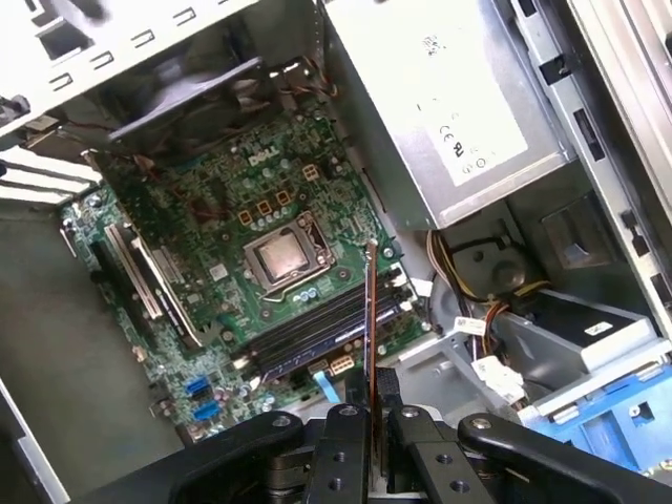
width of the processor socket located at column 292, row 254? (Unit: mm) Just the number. 67
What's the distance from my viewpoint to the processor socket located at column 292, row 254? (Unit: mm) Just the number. 355
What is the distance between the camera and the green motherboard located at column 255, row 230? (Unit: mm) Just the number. 358
